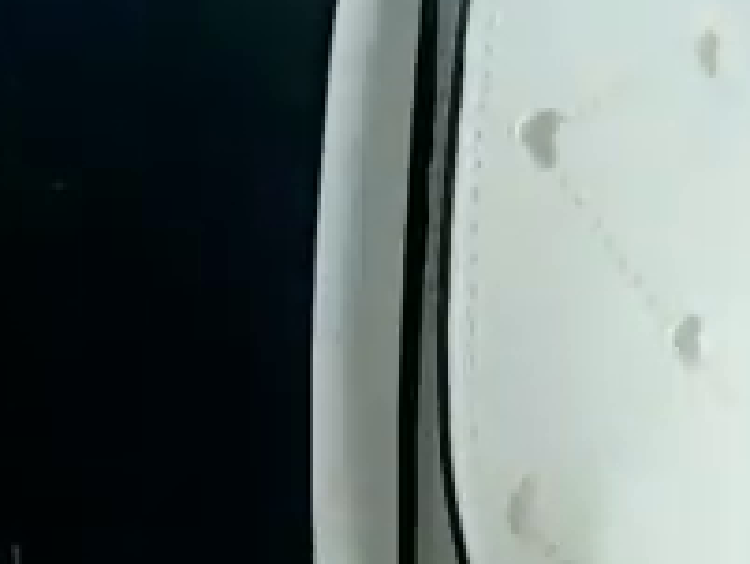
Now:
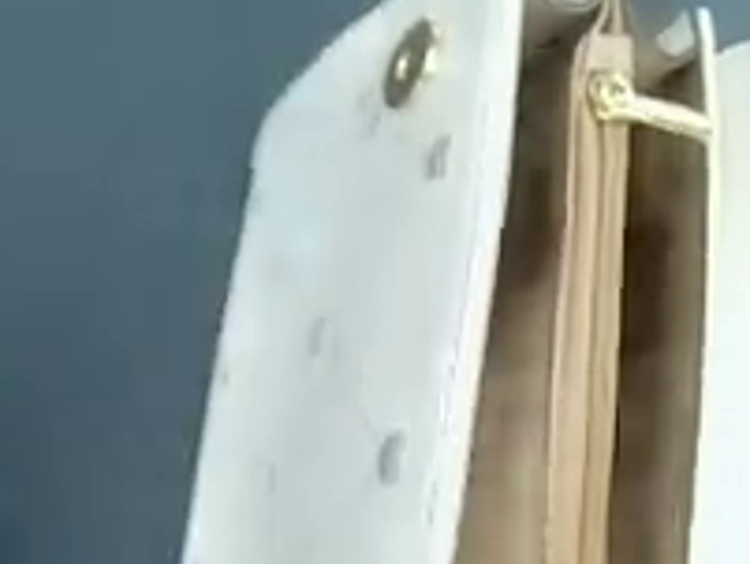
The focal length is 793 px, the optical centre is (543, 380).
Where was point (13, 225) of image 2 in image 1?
[309, 84]
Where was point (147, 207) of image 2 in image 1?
hidden
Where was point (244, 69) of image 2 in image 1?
out of view
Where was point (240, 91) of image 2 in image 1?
out of view
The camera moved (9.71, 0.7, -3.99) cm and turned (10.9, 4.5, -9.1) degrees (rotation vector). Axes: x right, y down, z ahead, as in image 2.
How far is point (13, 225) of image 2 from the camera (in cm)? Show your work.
In image 1: (309, 84)
Lens distortion: too large to triangulate
Depth by eye: about 17.5 cm
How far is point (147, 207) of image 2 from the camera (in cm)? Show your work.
In image 1: hidden, so can't triangulate
Depth by eye: about 20.1 cm
